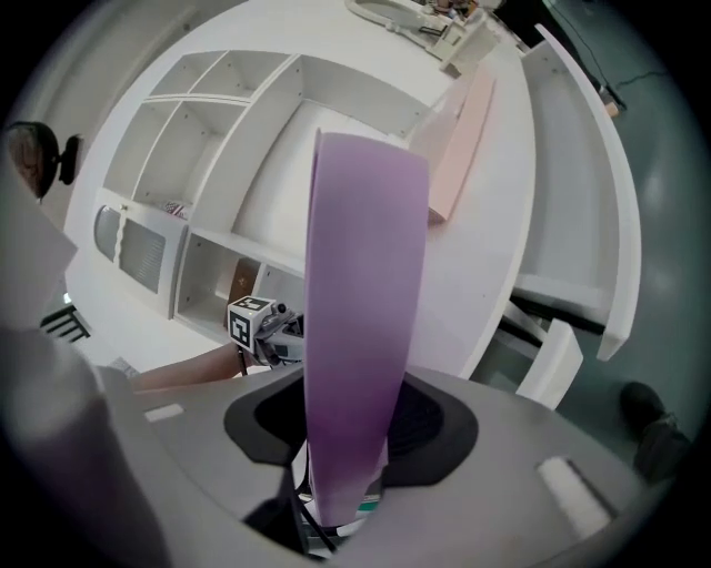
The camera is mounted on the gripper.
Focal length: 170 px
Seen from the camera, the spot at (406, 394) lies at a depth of 7cm.
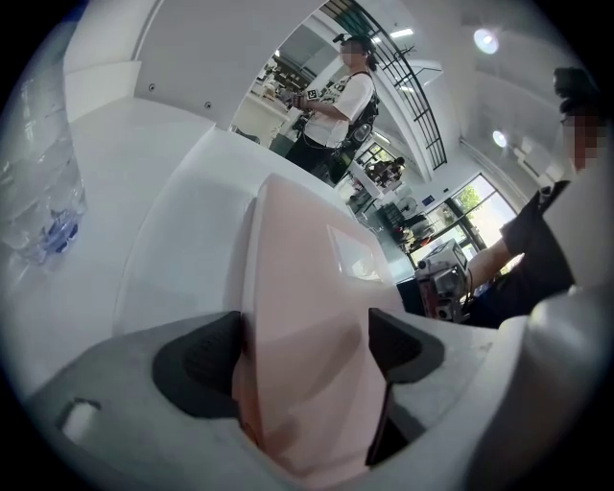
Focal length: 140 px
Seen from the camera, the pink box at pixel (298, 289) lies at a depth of 9cm.
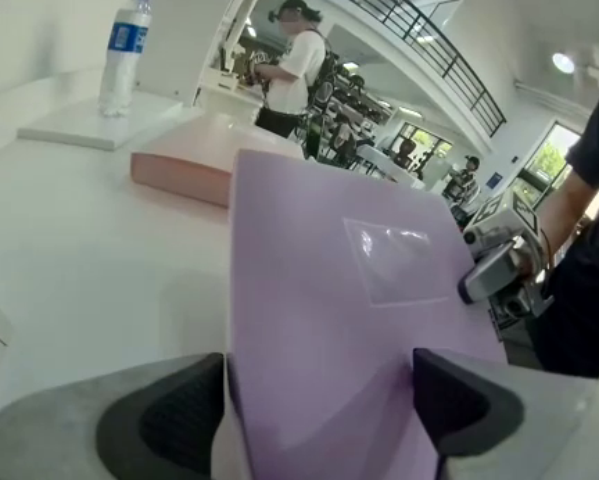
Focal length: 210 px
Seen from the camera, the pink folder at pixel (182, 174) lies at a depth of 22cm.
